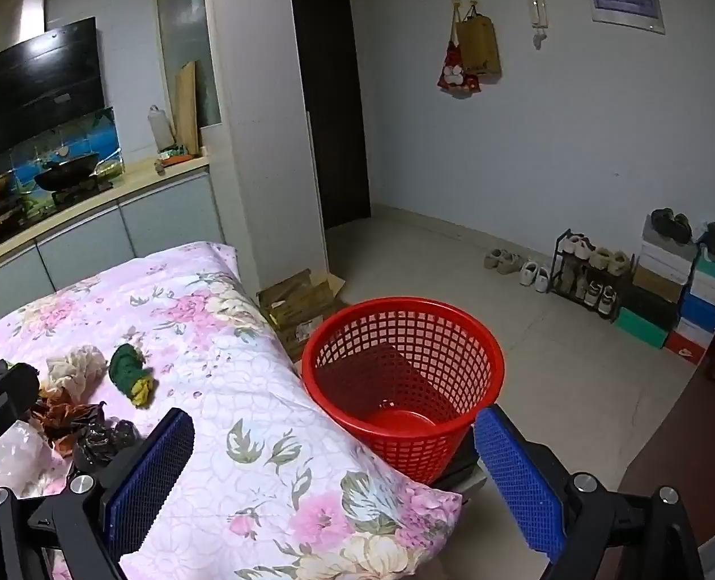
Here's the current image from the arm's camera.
[INFO] camera depth of the point at (x=345, y=300) (meters): 1.67
[INFO] camera range to the point at (x=91, y=369) (meters): 0.30
[INFO] the point at (x=321, y=83) camera distance (meters): 2.04
